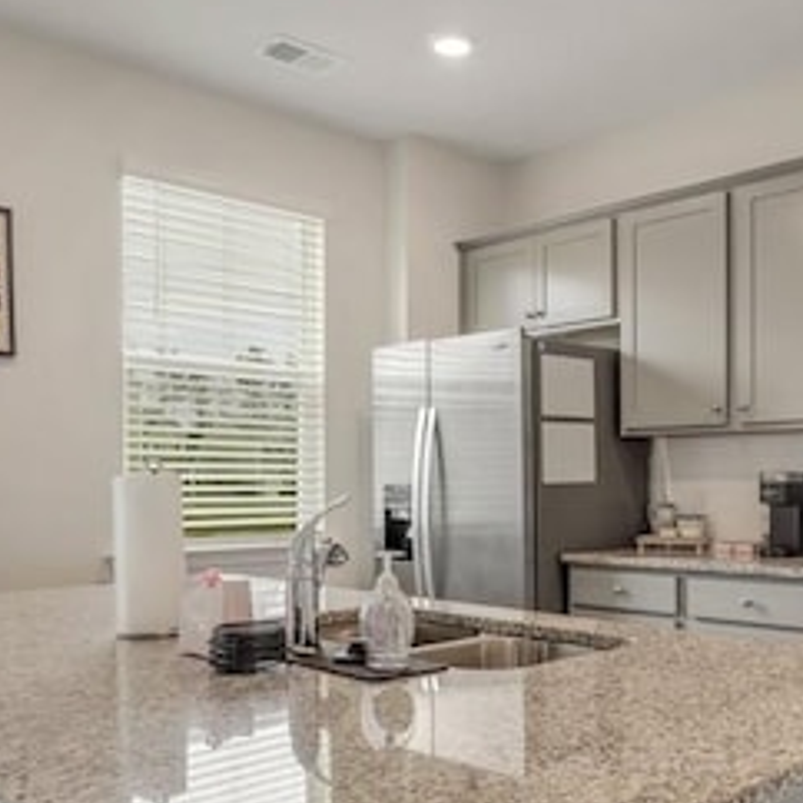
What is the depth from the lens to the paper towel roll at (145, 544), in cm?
190.4
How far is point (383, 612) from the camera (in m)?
1.64
